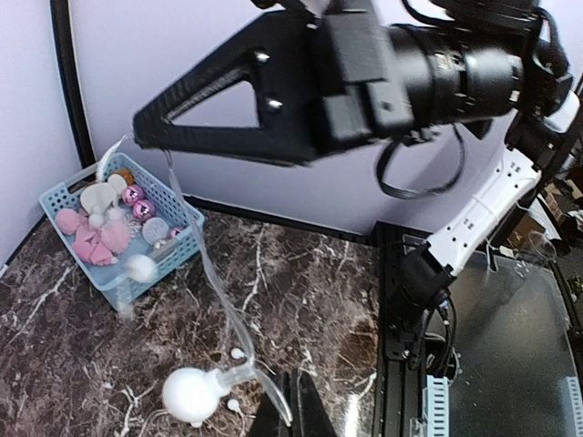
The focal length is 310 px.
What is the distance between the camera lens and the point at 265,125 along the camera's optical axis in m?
0.117

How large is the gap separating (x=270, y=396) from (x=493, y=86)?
0.547 ft

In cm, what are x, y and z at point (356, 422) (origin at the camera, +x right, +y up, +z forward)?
(10.2, -28.4, 36.5)

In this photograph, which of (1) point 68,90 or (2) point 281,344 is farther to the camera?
(1) point 68,90

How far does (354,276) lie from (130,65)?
59.7 cm

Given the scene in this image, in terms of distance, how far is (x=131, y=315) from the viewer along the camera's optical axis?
439 millimetres

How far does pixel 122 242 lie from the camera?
1.652 feet

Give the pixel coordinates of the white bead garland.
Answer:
(190,393)

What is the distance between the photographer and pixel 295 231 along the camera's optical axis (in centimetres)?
61.5

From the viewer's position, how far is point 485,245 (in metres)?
0.634

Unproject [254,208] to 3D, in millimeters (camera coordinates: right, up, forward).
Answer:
(-67, 24, 714)

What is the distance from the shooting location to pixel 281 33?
11.1 cm

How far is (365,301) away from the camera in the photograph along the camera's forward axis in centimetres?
51.7

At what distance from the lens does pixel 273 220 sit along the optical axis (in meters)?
0.695

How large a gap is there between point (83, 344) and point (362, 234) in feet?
1.987

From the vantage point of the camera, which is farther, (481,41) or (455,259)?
(455,259)

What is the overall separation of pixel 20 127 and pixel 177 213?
0.386 meters

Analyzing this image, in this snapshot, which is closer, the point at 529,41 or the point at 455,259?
the point at 529,41
